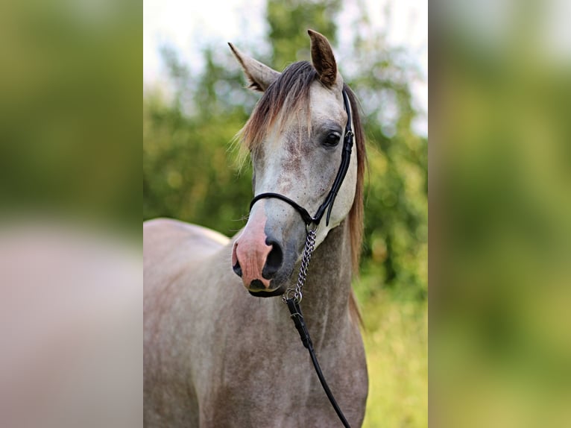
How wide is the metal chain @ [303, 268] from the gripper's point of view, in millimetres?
19 mm
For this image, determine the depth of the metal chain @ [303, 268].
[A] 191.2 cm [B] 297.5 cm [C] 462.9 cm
A
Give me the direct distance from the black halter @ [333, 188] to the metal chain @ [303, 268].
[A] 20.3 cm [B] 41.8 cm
A
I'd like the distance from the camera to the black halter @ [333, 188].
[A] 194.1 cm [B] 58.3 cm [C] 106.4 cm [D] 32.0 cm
A
